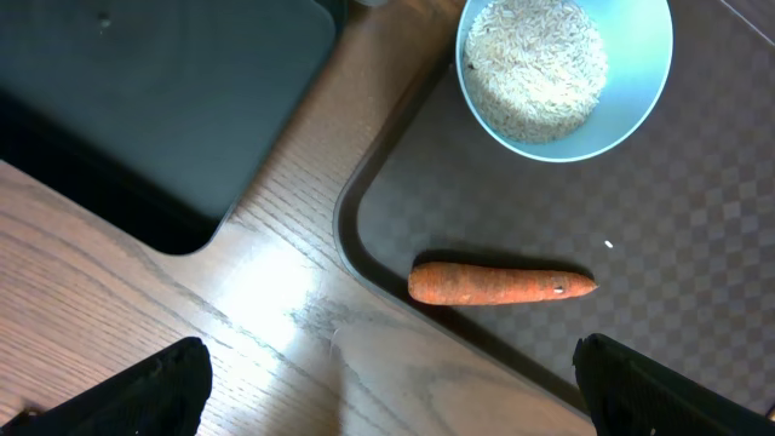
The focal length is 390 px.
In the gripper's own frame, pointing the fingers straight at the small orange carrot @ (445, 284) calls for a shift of 3.5 cm right and 7.6 cm down.
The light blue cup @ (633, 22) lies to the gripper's right.
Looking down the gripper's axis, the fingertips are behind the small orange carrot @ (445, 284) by 13.7 cm.
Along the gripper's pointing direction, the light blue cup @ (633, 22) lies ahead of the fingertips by 18.2 cm.
